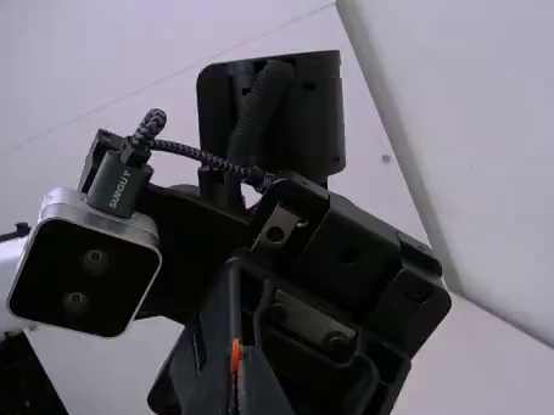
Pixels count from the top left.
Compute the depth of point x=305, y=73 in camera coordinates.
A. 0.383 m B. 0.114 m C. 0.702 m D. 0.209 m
D
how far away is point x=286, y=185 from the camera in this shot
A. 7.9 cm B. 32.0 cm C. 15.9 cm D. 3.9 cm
C
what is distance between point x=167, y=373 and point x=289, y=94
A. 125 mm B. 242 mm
A
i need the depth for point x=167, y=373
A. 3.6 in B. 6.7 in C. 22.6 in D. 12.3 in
B
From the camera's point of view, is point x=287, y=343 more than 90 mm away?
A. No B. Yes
B
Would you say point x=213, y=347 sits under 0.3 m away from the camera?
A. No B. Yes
B
